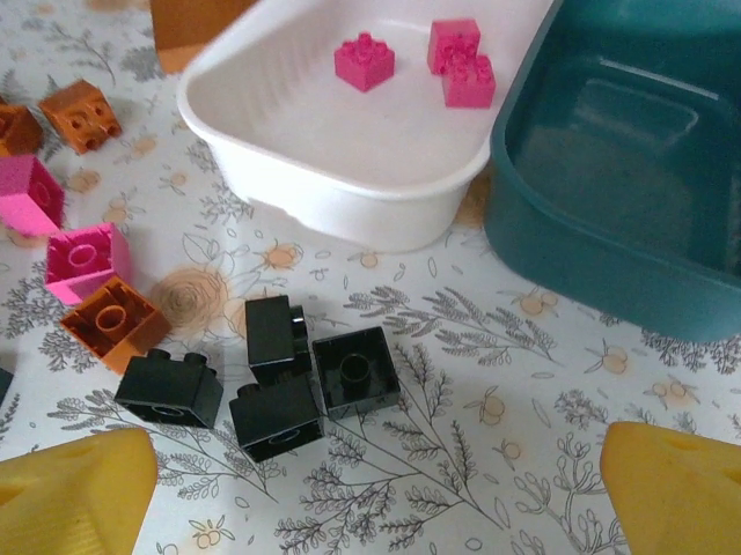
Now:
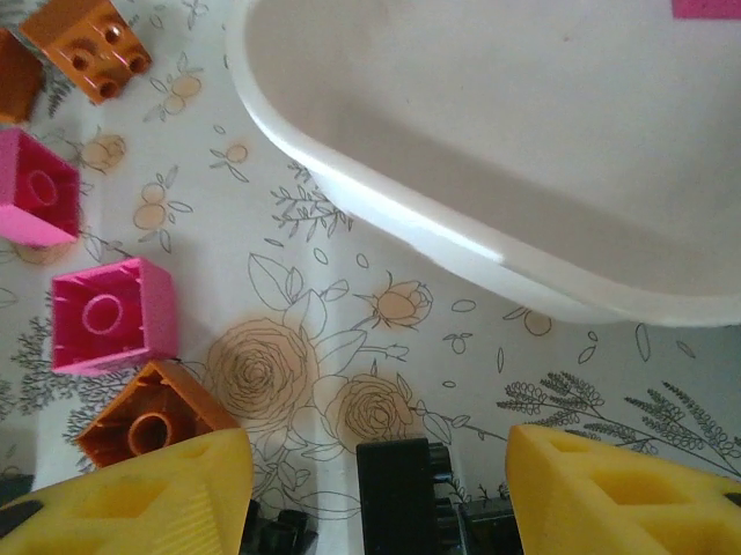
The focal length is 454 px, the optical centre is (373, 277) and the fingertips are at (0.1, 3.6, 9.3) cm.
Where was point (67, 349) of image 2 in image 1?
[56, 275]
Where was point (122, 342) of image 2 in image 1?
[95, 268]
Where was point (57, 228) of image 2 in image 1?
[50, 220]
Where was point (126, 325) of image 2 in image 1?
[99, 259]
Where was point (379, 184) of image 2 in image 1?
[254, 150]
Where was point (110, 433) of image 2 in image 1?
[83, 318]
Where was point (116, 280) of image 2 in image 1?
[93, 236]
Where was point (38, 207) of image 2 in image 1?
[40, 204]
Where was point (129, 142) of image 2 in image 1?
[102, 175]
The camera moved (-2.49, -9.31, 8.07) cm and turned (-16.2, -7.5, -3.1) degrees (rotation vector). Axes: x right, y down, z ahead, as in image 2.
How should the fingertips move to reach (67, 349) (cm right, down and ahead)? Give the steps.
Match in image 1: (56, 275)
Lens distortion: small
Without the rotation = (56, 275) rotated by (16.2, 7.5, 3.1) degrees = (130, 133)
Shift in y = 133 - 349 = -216 px
Pixels from centre = 133 - 277 = -144 px
Depth = (focal length · move down - pixels from centre · move ahead) / shift = (454 · (-9.31) - (-144) · 8.07) / (-216) = (-4226.74 - (-1162.08)) / (-216) = -3064.66 / (-216) = 14.2 cm
Right of the camera = (x - centre x) · depth / focal length = (67 - 373) · 14.2 / 454 = -9.6 cm
Down from the camera = (y - centre y) · depth / focal length = (349 - 277) · 14.2 / 454 = 2.3 cm
Offset = (right, down, depth) - fingertips = (-9.6, 2.3, 14.2) - (0.1, 3.6, 9.3) = (-9.7, -1.3, 4.9) cm
Between the fingers? no
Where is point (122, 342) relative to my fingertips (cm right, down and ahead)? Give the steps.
Match in image 1: (95, 268)
Lens distortion: small
Without the rotation = (95, 268) rotated by (16.2, 7.5, 3.1) degrees = (164, 127)
Shift in y = 127 - 342 = -215 px
Pixels from centre = 127 - 277 = -150 px
Depth = (focal length · move down - pixels from centre · move ahead) / shift = (454 · (-9.31) - (-150) · 8.07) / (-215) = (-4226.74 - (-1210.5)) / (-215) = -3016.24 / (-215) = 14.0 cm
Right of the camera ≈ -7.9 cm
Down from the camera ≈ 2.1 cm
Offset = (right, down, depth) - fingertips = (-7.9, 2.1, 14.0) - (0.1, 3.6, 9.3) = (-8.0, -1.5, 4.7) cm
Between the fingers? no
